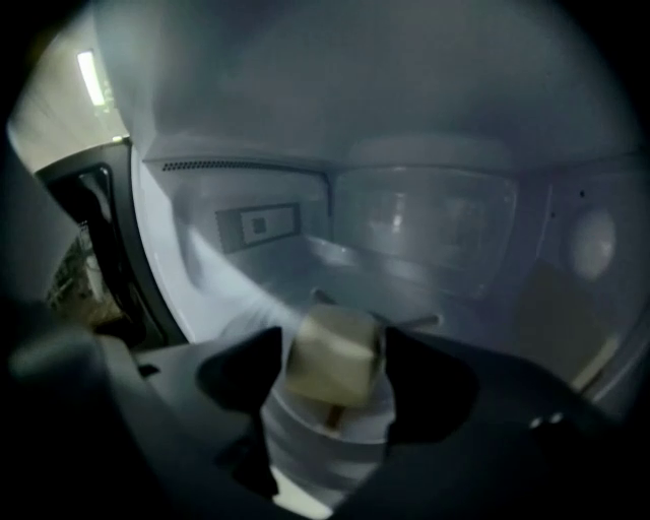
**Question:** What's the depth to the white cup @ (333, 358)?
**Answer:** About 7.6 cm from the camera.

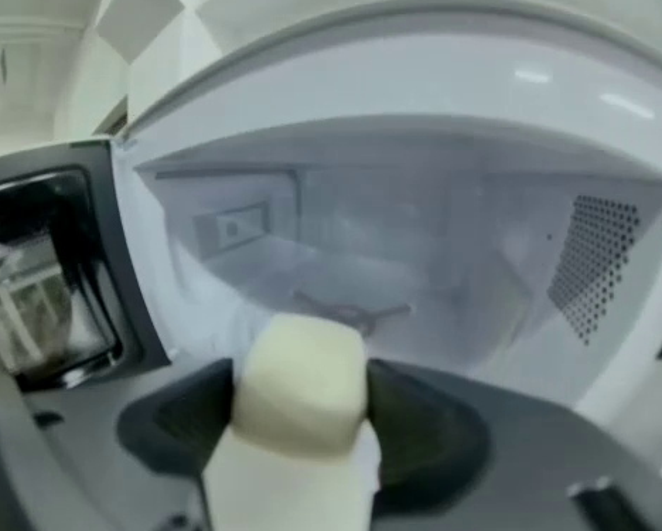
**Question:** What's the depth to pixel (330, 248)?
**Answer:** About 36.0 cm from the camera.

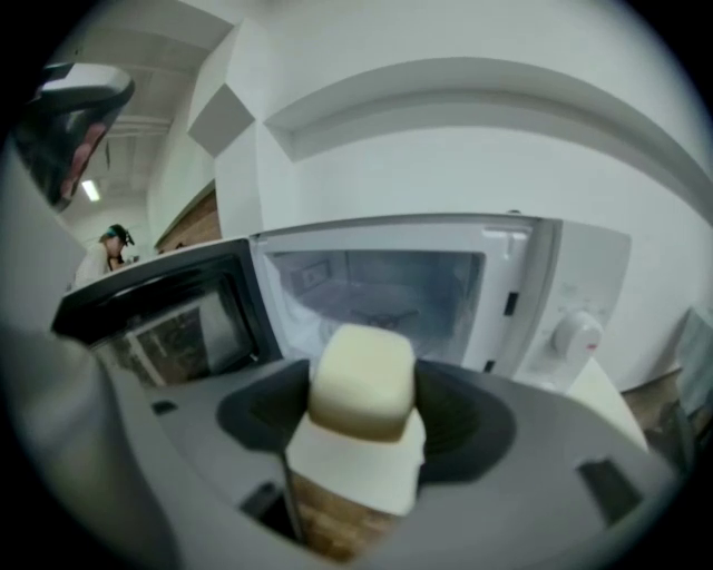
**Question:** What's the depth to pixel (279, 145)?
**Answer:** About 57.0 cm from the camera.

